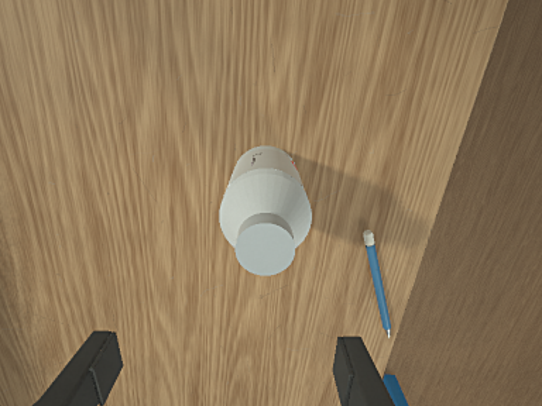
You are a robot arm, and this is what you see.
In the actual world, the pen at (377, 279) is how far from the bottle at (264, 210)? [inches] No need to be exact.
~7 inches
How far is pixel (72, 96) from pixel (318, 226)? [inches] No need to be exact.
~9 inches
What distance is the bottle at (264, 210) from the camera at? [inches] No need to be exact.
~6 inches
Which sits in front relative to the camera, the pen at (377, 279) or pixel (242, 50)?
Pixel (242, 50)
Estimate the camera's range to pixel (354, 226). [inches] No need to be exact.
~11 inches
